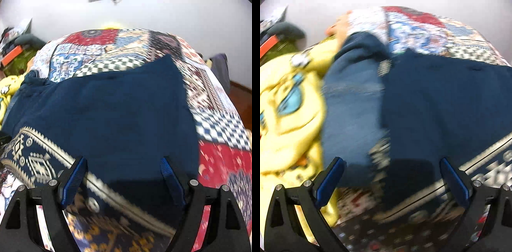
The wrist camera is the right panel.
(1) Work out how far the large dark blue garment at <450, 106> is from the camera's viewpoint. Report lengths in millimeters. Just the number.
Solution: 111
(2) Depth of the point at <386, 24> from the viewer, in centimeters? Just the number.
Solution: 21.2
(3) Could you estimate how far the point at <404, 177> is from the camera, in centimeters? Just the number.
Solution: 10.5
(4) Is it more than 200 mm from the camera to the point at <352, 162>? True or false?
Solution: False.
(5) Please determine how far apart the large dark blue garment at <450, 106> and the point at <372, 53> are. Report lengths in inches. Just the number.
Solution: 6.6
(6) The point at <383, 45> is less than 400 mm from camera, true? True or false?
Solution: True.
